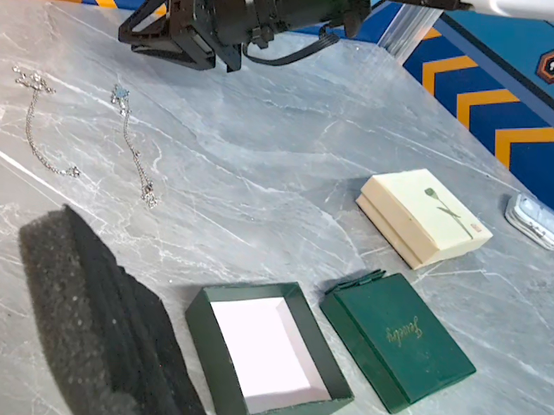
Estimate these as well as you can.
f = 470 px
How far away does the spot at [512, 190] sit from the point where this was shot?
Roughly 731 millimetres from the viewpoint.
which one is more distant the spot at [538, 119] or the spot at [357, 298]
The farther one is the spot at [538, 119].
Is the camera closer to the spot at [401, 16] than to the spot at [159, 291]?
no
